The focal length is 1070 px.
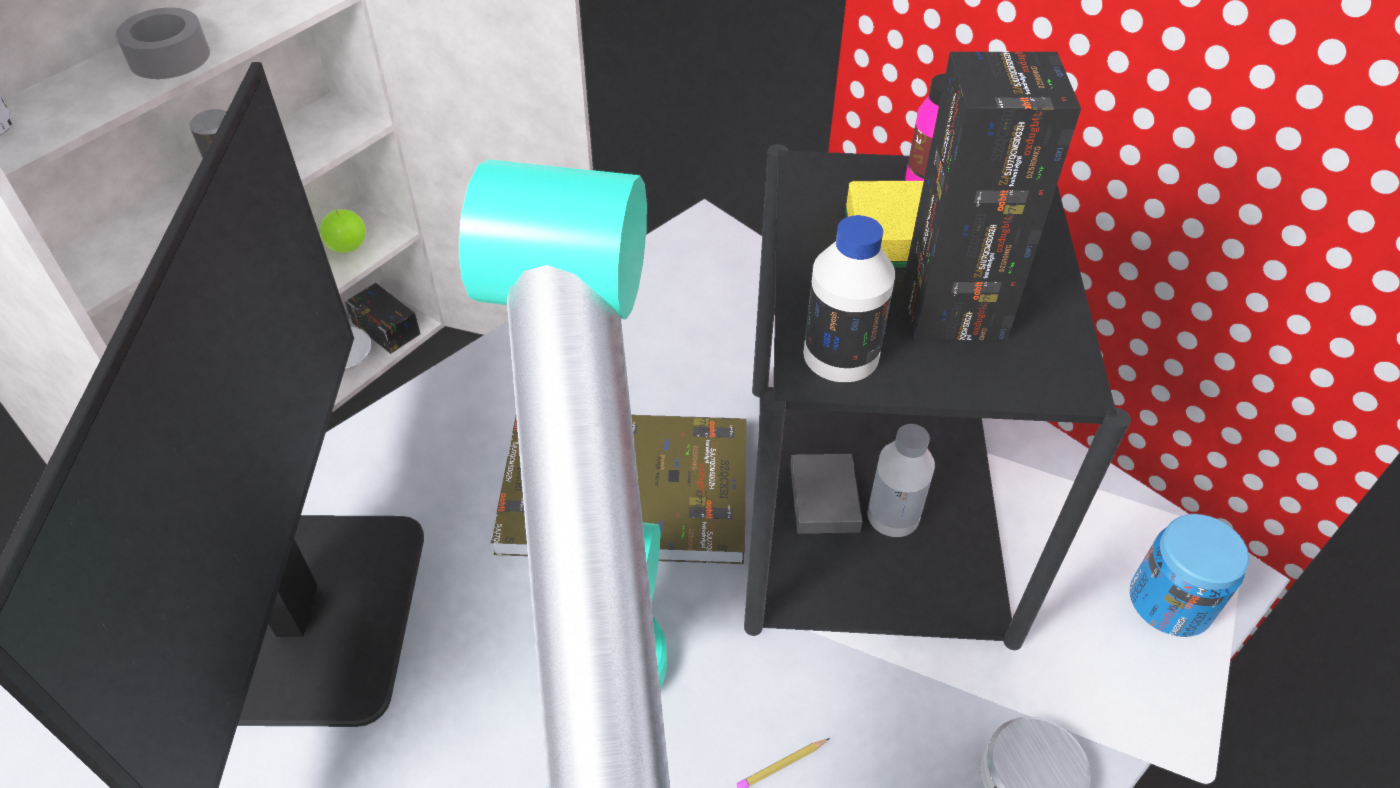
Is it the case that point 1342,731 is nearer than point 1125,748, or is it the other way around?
point 1125,748

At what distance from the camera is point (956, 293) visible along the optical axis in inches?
30.29

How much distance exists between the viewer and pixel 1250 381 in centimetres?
129.1

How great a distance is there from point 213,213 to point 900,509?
65.0cm

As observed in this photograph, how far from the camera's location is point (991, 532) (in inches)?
42.32

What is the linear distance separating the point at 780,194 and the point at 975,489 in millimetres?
394

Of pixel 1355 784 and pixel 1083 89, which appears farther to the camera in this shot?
pixel 1355 784

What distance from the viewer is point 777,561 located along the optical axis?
3.448 ft

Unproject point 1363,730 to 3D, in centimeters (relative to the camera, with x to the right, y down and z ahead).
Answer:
(105.1, 53.3, 170.1)

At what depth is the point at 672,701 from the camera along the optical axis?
0.963 metres

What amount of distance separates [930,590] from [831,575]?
95mm

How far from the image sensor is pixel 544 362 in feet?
1.812

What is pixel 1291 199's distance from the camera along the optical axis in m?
1.134

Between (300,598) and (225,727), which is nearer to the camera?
(225,727)

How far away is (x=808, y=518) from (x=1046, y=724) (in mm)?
286

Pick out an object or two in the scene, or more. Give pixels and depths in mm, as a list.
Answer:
- bottle [849, 302]: 718 mm
- monitor [207, 500]: 773 mm

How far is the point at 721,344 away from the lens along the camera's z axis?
4.119 feet

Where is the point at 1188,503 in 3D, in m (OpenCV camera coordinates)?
(0.668, 0.150, 1.468)
